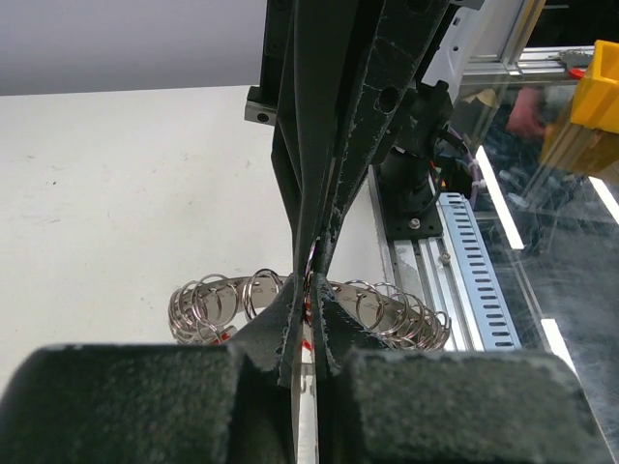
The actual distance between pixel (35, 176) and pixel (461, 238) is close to 59.2 centimeters.
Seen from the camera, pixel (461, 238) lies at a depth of 46.6 centimeters.
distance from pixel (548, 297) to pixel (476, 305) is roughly 8.4 centimeters
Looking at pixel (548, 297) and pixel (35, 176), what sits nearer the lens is pixel (548, 297).
